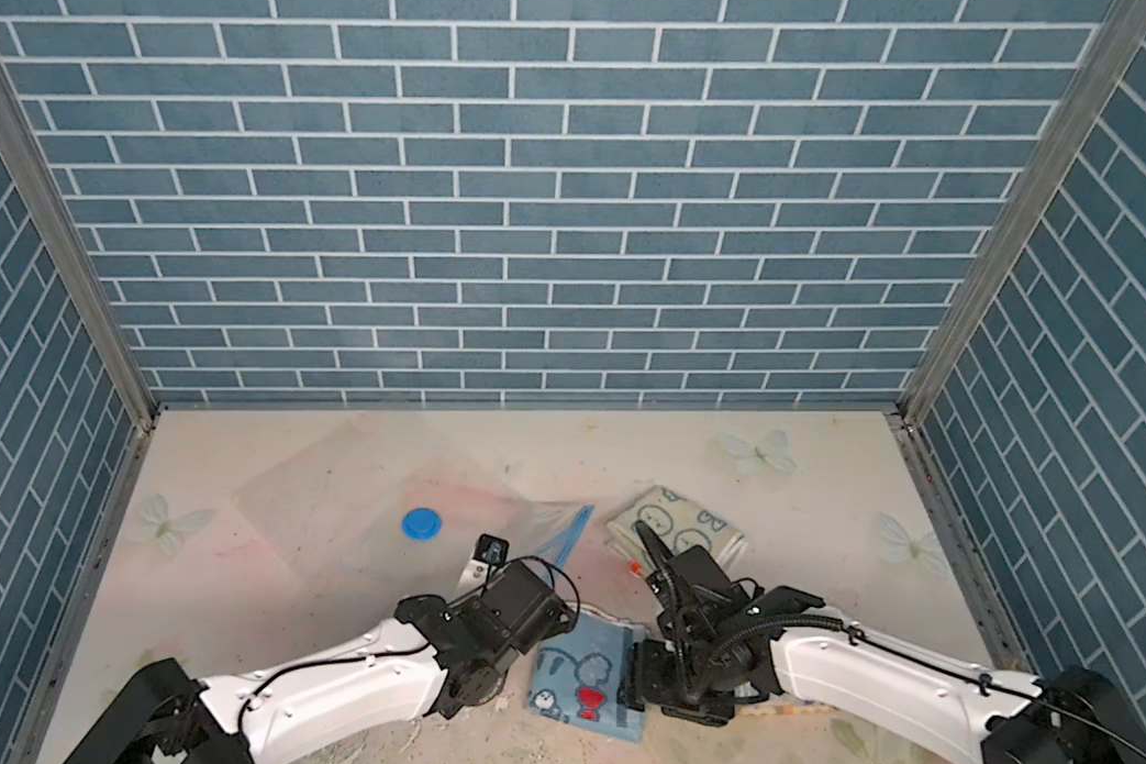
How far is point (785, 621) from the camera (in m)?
0.64
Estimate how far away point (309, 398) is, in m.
1.27
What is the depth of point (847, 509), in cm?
112.5
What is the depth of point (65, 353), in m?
1.07
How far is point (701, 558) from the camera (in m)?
0.74
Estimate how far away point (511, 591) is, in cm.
68.7
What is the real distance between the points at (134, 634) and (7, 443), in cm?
26.8
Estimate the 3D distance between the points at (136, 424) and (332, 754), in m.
0.66
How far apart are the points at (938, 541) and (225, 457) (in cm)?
100.8
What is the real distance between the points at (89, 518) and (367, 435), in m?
0.40
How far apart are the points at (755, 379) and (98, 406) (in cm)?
97.3
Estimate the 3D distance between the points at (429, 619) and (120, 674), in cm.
52.8
